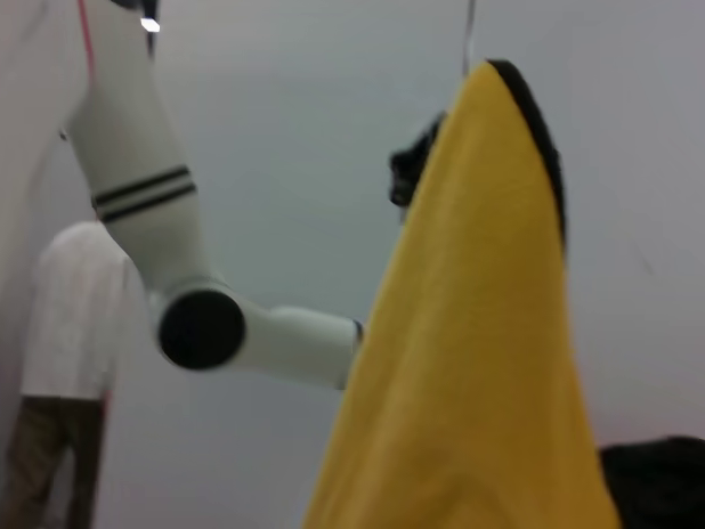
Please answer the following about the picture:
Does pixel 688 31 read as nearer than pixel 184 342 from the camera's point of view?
No

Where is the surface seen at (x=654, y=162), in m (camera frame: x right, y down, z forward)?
(0.349, -0.118, 0.801)

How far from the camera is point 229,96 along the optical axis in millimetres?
843

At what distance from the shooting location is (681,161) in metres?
0.80

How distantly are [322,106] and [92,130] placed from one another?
1.389 ft

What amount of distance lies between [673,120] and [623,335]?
10.07 inches

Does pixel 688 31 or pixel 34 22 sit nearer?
pixel 34 22

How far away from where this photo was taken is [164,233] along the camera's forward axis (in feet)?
1.56

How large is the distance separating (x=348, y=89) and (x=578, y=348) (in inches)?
16.10

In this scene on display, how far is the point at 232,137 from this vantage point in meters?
0.84

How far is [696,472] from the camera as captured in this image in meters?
0.60

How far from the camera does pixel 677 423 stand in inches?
30.82

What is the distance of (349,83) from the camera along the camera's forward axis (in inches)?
32.86

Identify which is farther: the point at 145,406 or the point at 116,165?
the point at 145,406

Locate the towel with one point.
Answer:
(478,332)

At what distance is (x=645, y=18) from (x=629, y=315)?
34.7 centimetres

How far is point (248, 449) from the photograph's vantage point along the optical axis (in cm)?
82.2

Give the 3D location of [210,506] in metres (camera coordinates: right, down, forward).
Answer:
(-0.167, 0.285, 0.819)
